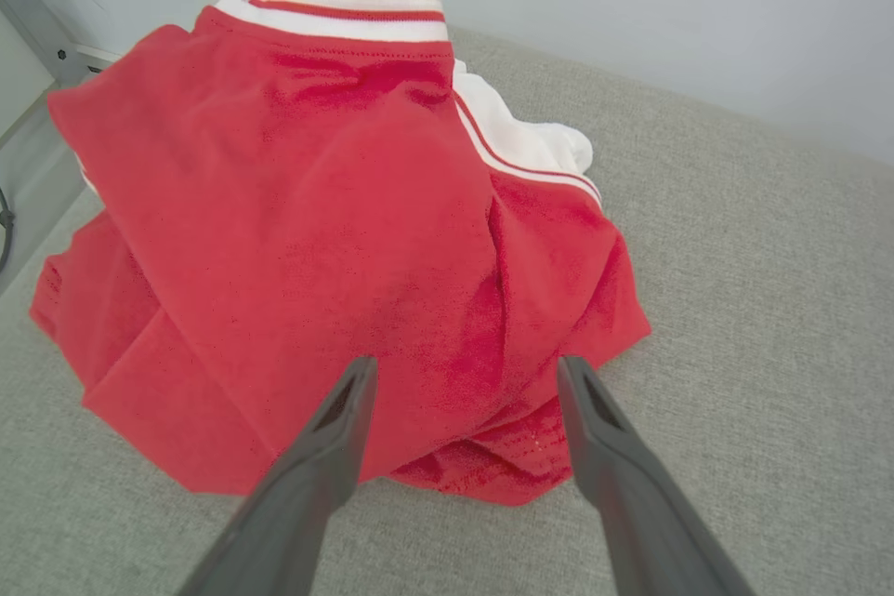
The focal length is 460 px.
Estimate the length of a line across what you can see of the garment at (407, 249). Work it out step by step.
Real size: about 21.3 cm
Endpoints: (72, 237), (629, 258)
Apparent size = sqrt((629 - 72)^2 + (258 - 237)^2) = 557 px
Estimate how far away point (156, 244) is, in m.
0.138
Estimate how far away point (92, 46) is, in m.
0.608
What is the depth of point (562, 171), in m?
0.187
